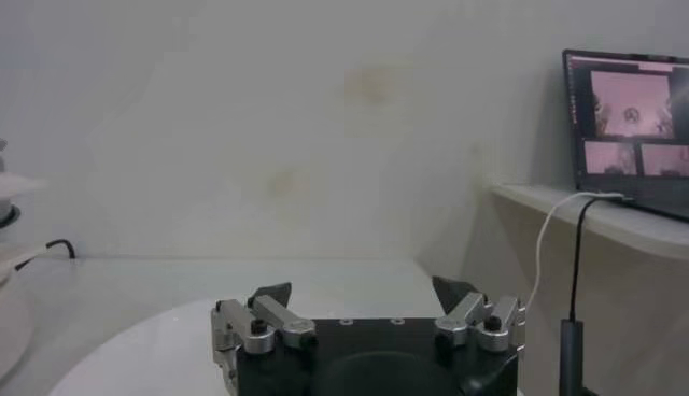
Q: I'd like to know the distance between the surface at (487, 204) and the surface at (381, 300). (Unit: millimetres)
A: 300 millimetres.
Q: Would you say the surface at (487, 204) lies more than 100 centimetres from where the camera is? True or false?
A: False.
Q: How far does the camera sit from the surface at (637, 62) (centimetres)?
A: 62.2 centimetres.
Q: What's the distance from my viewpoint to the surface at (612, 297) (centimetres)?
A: 71.5 centimetres.
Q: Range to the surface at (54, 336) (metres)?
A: 0.406 metres.
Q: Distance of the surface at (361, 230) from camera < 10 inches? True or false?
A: False.
